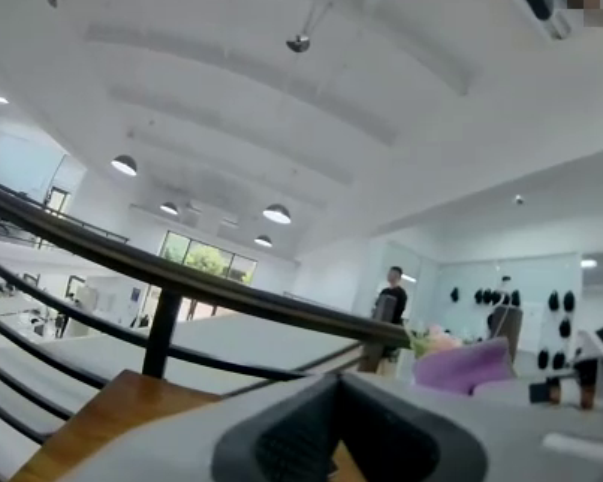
### What's the distance to the point at (460, 367) from the camera position?
It's 0.6 feet away.

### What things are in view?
In view are a dark railing, ceiling lamps, a window, a person in dark clothes, a purple item, dark objects on a wall and the gripper's black jaws.

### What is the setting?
It is a bright, white indoor space with a high ceiling, seen from beside a railing.

### What's the range from the camera to the point at (261, 198)?
Maybe 22.3 feet.

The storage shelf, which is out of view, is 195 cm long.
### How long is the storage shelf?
The storage shelf is 195 cm long.

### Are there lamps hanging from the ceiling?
Yes, several lamps hang from the ceiling.

